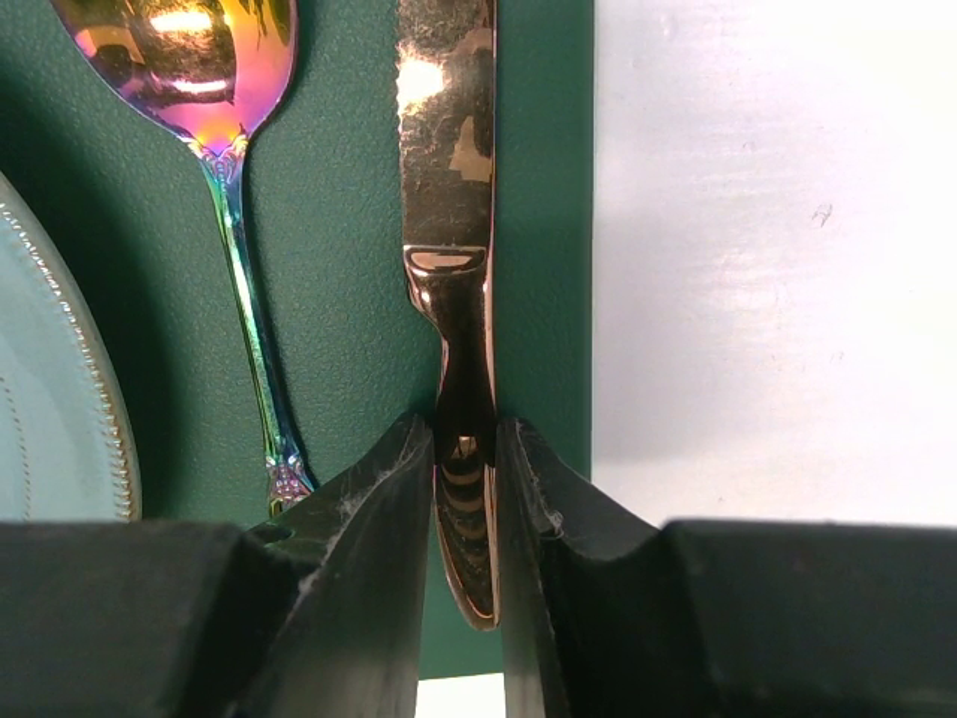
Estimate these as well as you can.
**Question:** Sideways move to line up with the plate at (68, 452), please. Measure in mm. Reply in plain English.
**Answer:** For the fingers to line up with the plate at (68, 452), the hand should shift 90 mm to the left.

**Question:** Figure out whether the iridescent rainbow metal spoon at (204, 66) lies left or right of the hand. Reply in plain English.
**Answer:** Relative to my fingers, the iridescent rainbow metal spoon at (204, 66) is on my left.

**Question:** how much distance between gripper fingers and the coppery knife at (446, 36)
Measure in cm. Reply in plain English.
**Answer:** The coppery knife at (446, 36) lies roughly 8.8 cm from the fingertips.

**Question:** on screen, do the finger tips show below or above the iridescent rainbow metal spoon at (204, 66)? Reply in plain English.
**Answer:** In the camera image, the finger tips are below the iridescent rainbow metal spoon at (204, 66).

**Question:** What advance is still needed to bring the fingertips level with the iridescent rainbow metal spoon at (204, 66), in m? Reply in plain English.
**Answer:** The remaining forward travel before the fingers are even with the iridescent rainbow metal spoon at (204, 66) is 0.024 m.

